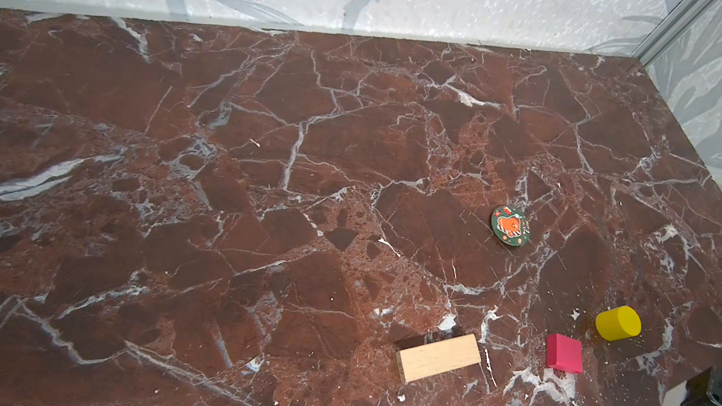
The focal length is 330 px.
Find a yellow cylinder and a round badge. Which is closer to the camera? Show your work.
Yellow cylinder: at (619, 321), depth ≈ 34.5 cm
Round badge: at (509, 223), depth ≈ 38.1 cm
Comparison: 34.5 < 38.1
Closer to the camera: yellow cylinder
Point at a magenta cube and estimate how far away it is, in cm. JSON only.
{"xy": [564, 349], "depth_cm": 33.1}
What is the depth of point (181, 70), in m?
0.342
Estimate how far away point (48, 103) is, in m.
0.292
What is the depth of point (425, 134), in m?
0.407
